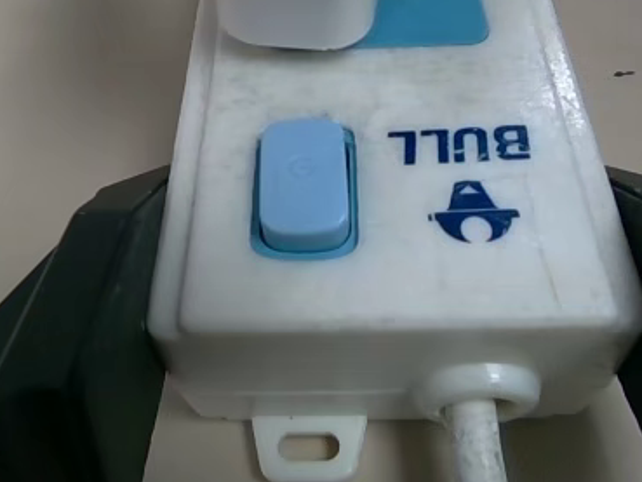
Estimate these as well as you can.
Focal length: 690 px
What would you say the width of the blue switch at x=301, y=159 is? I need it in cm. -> Roughly 1.1 cm.
